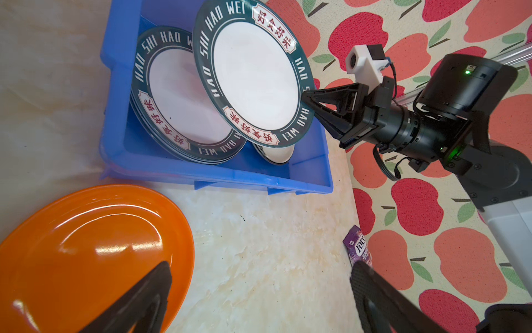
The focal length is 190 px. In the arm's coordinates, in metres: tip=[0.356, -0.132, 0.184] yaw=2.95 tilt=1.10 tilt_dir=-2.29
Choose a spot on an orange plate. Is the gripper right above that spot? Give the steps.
Orange plate: pixel (93, 242)
Going straight down, the gripper lands at: (151, 260)
Gap right in the picture ≈ -0.054 m
Gap up in the picture ≈ 0.015 m
Picture right, in the arm's axes = (cos(yaw), sin(yaw)) = (cos(2.95), sin(2.95)) = (-0.982, 0.190)
Picture up, in the arm's axes = (-sin(yaw), cos(yaw)) = (-0.190, -0.982)
Move = gap right · picture right + gap up · picture up = -0.054 · (-0.982, 0.190) + 0.015 · (-0.190, -0.982) = (0.050, -0.025) m
Goal = tip + move = (0.356, -0.132) + (0.050, -0.025) = (0.406, -0.157) m
Distance to move = √(0.050² + (-0.025)²) = 0.056 m
Lined up (within 0.02 m)? 0.056 ≥ 0.02, so no
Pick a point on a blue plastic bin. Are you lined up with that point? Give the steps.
Blue plastic bin: pixel (135, 157)
Going straight down, the gripper lands at: (151, 260)
Gap right in the picture ≈ -0.053 m
Gap up in the picture ≈ 0.065 m
Picture right, in the arm's axes = (cos(yaw), sin(yaw)) = (cos(2.95), sin(2.95)) = (-0.982, 0.190)
Picture up, in the arm's axes = (-sin(yaw), cos(yaw)) = (-0.190, -0.982)
Move = gap right · picture right + gap up · picture up = -0.053 · (-0.982, 0.190) + 0.065 · (-0.190, -0.982) = (0.040, -0.074) m
Goal = tip + move = (0.356, -0.132) + (0.040, -0.074) = (0.396, -0.206) m
Distance to move = √(0.040² + (-0.074)²) = 0.084 m
Lined up (within 0.02 m)? 0.084 ≥ 0.02, so no
